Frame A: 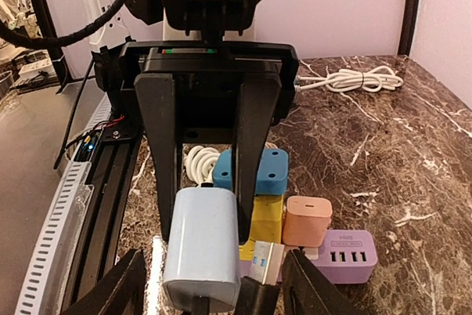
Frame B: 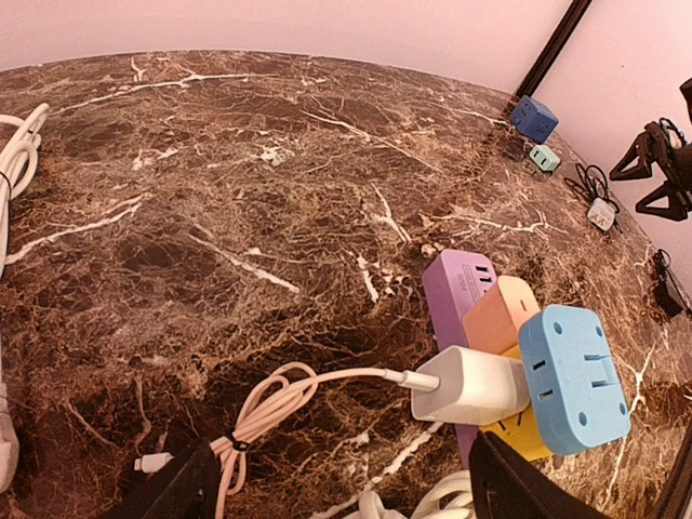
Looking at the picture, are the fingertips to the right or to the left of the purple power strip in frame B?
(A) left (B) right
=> A
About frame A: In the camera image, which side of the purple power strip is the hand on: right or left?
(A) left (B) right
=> A
